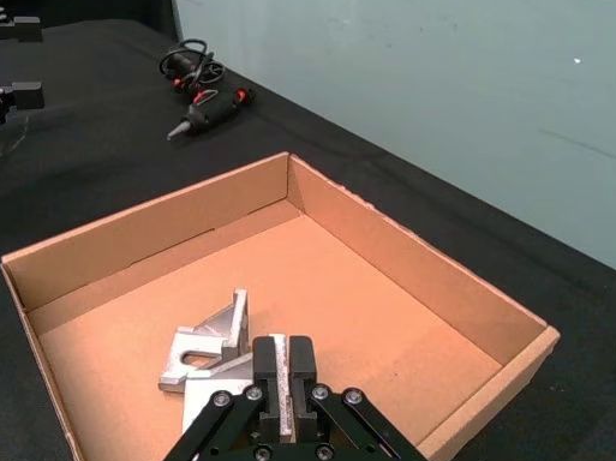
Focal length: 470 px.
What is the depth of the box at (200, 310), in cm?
25.3
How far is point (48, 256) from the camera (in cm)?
26.9
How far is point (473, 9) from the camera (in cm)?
60.8
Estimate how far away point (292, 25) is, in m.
0.91
